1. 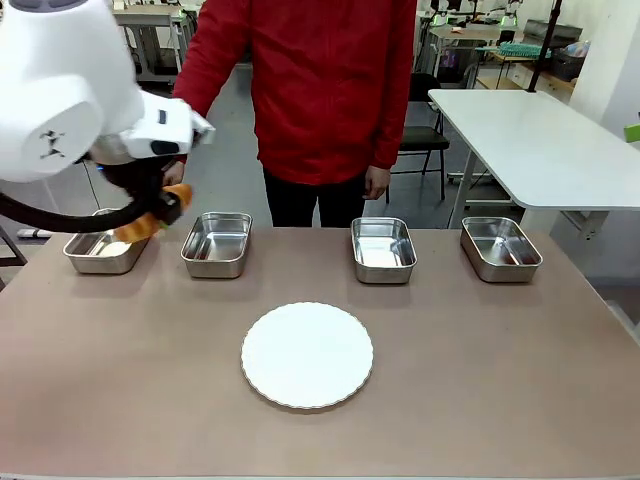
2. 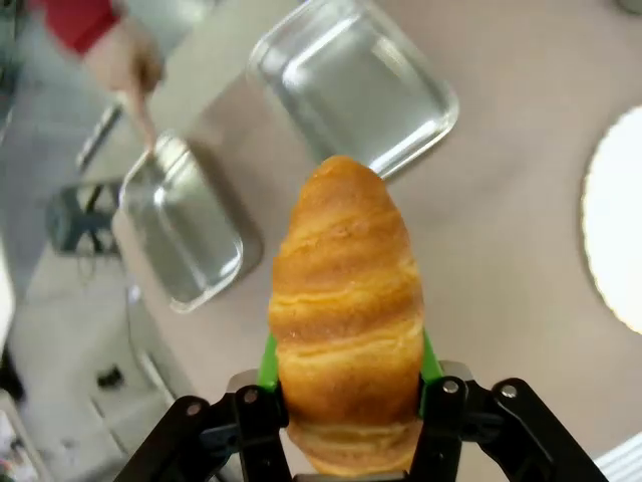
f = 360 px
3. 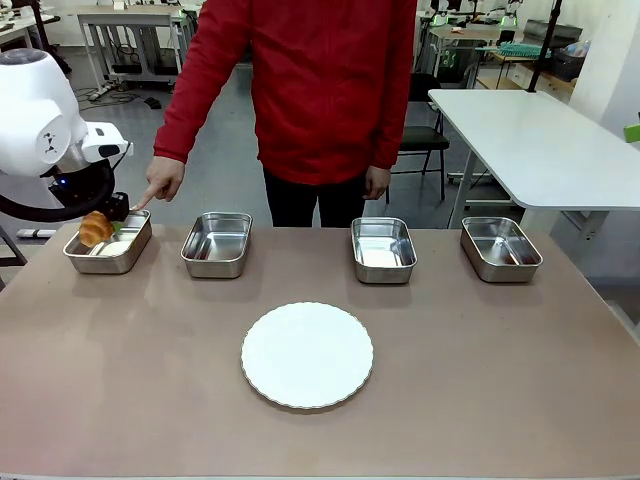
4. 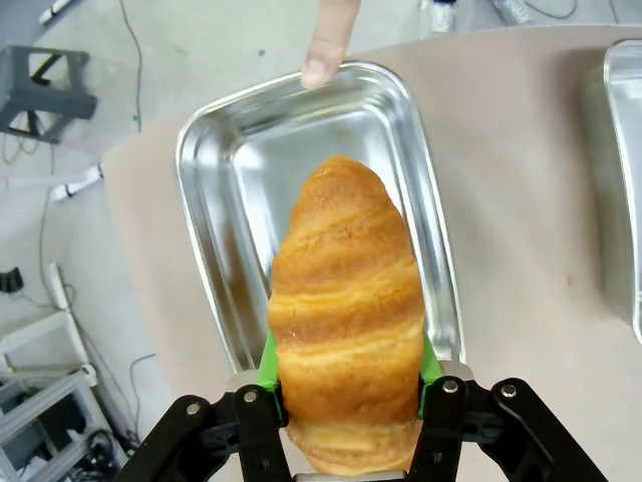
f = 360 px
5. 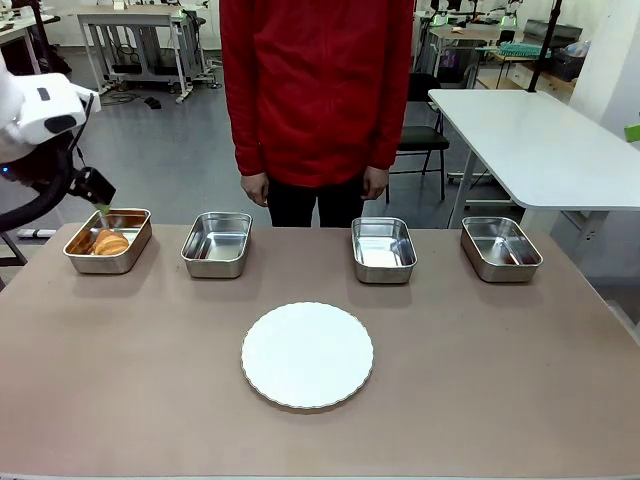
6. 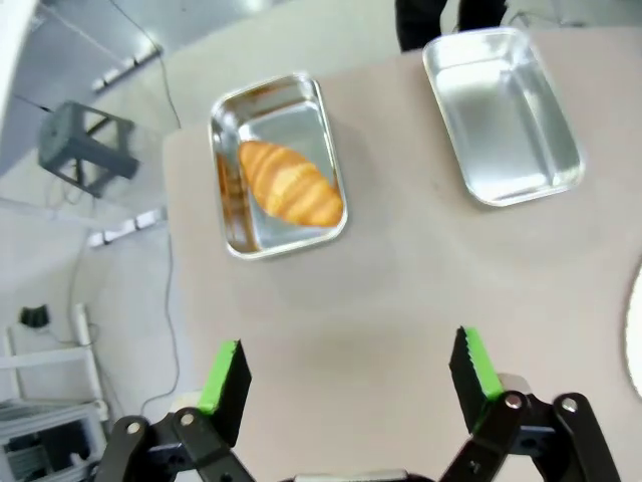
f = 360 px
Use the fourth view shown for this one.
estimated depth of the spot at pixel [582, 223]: 20 centimetres
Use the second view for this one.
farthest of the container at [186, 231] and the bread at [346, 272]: the container
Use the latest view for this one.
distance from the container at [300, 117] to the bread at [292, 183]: 10 centimetres
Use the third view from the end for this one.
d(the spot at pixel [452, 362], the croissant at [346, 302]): 5 centimetres
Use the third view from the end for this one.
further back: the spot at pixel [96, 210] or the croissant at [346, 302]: the spot at pixel [96, 210]
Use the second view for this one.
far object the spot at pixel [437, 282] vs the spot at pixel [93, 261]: the spot at pixel [93, 261]
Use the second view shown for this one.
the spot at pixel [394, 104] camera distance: 32 centimetres
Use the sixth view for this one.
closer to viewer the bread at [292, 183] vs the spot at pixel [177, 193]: the bread at [292, 183]
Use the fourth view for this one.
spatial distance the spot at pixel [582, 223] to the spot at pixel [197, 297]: 27 centimetres
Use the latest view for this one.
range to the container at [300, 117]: 40 centimetres
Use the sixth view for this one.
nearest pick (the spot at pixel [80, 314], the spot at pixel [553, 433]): the spot at pixel [553, 433]
